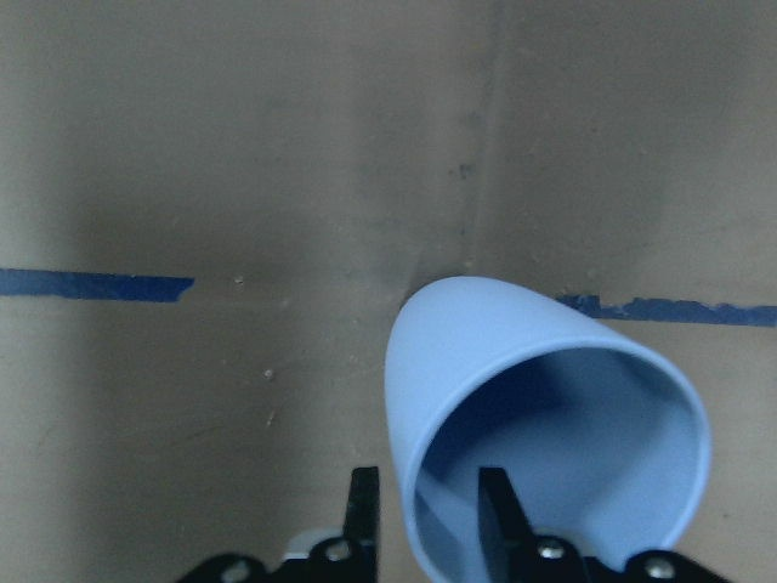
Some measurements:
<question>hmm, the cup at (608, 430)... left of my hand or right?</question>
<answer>right</answer>
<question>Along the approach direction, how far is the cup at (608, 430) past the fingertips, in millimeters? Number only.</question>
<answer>19</answer>
